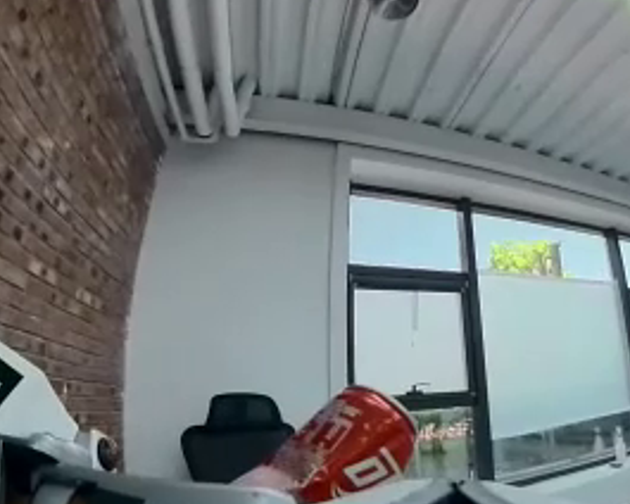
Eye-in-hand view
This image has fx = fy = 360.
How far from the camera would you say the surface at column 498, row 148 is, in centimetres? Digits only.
234.1
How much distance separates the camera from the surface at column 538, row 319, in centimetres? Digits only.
231.4
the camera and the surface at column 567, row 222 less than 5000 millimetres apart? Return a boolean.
True
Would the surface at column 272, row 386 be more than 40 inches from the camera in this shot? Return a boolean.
True
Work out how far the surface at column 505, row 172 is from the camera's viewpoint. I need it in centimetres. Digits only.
234.8
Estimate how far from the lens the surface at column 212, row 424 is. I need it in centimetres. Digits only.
144.7
